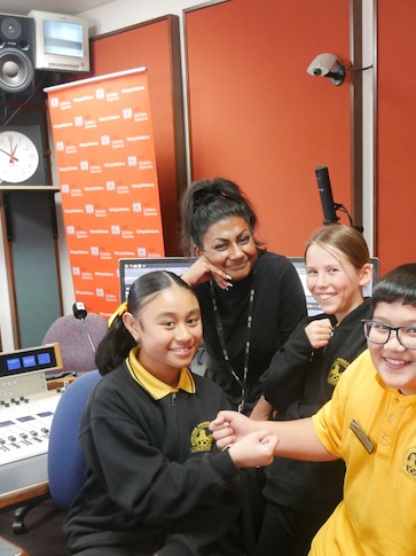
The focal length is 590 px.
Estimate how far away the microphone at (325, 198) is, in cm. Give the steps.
Opposite edges: (322, 165), (331, 223)
Physical span parallel to the image plane ≈ 29.8 cm
Span in pixels = sqrt((331 - 322)^2 + (223 - 165)^2) = 59 px
Distance from the camera = focal length * physical span / span in pixels = 590 * 29.8 / 59 = 298.0 cm
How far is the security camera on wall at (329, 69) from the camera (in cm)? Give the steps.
Opposite edges: (311, 61), (346, 76)
Physical span parallel to the image plane ≈ 19.7 cm
Span in pixels = sqrt((346 - 311)^2 + (76 - 61)^2) = 38 px
Distance from the camera = focal length * physical span / span in pixels = 590 * 19.7 / 38 = 305.9 cm
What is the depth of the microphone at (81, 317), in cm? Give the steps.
Opposite edges: (75, 301), (94, 351)
Physical span parallel to the image plane ≈ 23.4 cm
Span in pixels = sqrt((94 - 75)^2 + (351 - 301)^2) = 53 px
Distance from the camera = focal length * physical span / span in pixels = 590 * 23.4 / 53 = 260.5 cm
